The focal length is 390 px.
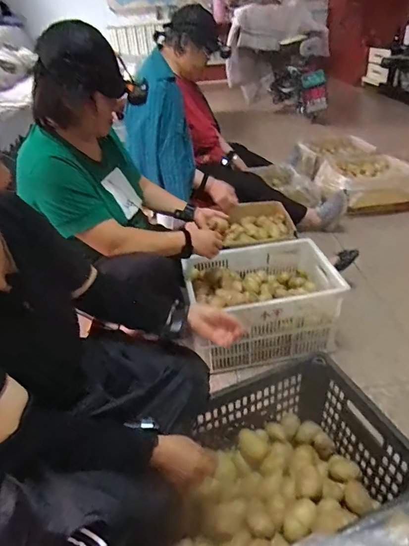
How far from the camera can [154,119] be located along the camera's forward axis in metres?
1.603

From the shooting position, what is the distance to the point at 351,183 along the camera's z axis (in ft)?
6.779

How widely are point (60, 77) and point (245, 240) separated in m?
0.910

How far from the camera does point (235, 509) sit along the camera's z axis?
0.808 meters

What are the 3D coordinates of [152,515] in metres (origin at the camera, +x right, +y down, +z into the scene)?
(-0.090, 0.420, 0.678)

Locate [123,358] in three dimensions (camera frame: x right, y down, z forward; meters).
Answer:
(-0.163, 0.172, 0.787)

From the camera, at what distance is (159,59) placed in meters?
1.600

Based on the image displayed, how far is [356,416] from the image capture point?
86.0 cm

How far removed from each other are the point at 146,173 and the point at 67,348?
40.28 inches

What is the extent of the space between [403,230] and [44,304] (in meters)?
1.845

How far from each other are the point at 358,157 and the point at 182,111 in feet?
4.316

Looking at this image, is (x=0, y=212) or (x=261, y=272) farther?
(x=261, y=272)

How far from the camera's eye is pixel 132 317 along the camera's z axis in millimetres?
1203

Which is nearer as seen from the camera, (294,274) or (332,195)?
(294,274)

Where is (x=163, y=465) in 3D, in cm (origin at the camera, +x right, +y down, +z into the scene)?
(-7.2, 33.9, 68.6)

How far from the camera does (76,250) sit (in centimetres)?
104.1

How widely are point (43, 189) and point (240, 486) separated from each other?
0.895m

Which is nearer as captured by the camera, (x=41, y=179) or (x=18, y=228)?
(x=18, y=228)

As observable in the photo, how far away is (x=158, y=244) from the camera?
1.135 m

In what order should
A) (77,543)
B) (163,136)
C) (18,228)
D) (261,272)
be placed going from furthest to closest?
(163,136)
(261,272)
(18,228)
(77,543)

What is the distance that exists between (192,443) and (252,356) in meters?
0.567

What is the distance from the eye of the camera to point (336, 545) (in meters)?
0.537

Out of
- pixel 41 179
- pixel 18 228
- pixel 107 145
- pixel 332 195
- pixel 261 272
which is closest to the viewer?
pixel 18 228
